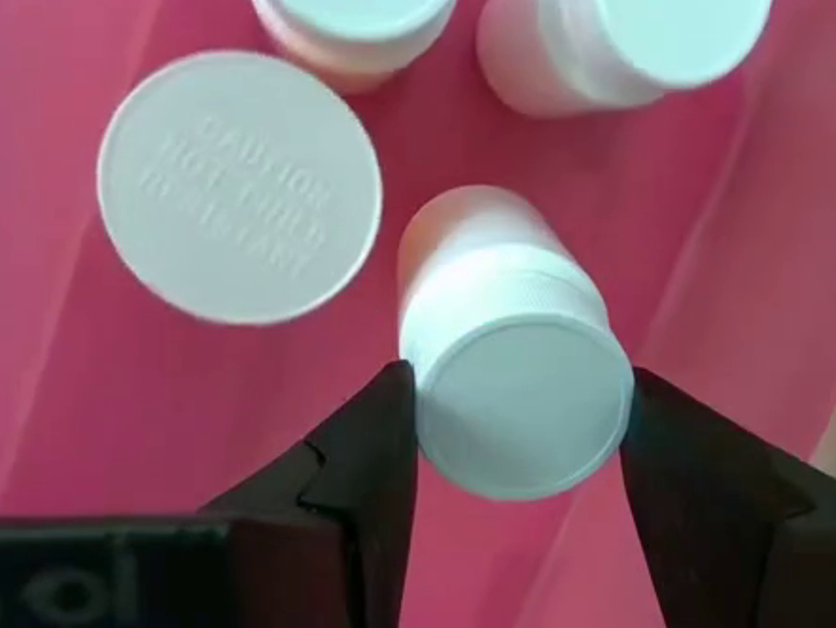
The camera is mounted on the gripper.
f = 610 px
> For my lab report, what is the width of the white cap at 237,165?
Measured across, the white cap at 237,165 comes to 1.8 in.
> Please estimate how far the white bottle at 615,23 lies from the white cap at 237,165.
Going straight from the white bottle at 615,23 to the white cap at 237,165 covers 2.8 in.
